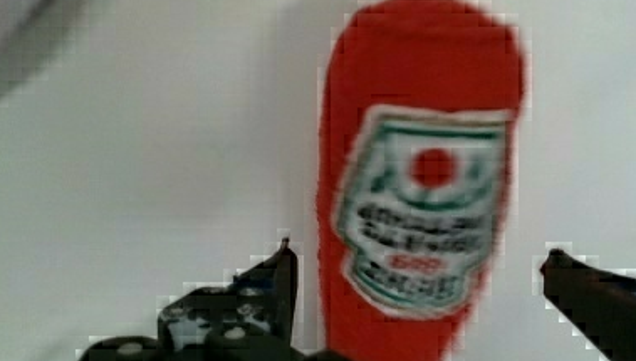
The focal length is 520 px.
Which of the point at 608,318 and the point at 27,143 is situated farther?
the point at 27,143

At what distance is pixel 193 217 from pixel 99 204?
38 mm

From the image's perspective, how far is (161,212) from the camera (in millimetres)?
207

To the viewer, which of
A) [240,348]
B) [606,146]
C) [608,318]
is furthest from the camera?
[606,146]

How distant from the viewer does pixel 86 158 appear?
0.210 meters

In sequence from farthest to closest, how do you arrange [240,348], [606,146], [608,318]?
[606,146] > [608,318] > [240,348]

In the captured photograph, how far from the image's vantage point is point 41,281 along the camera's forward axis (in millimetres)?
206

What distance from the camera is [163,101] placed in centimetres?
21.1

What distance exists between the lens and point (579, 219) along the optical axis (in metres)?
0.200

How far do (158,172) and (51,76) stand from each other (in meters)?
0.061

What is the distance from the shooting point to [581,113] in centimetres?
20.4

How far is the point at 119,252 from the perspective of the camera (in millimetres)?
206

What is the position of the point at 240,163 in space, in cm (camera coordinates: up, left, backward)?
(0.7, 3.1, -20.8)

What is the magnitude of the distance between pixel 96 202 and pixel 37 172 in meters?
0.027

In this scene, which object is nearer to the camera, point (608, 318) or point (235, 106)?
point (608, 318)

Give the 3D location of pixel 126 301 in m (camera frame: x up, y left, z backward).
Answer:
(-0.047, 0.075, -0.205)

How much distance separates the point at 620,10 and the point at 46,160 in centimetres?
23.9

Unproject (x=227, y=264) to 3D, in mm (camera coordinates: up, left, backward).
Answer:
(-33, 36, -205)

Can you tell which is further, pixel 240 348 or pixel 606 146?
pixel 606 146

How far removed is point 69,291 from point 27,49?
0.331ft

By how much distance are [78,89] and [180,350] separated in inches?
5.81

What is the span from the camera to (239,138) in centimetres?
20.9

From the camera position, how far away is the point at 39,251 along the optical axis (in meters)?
0.207
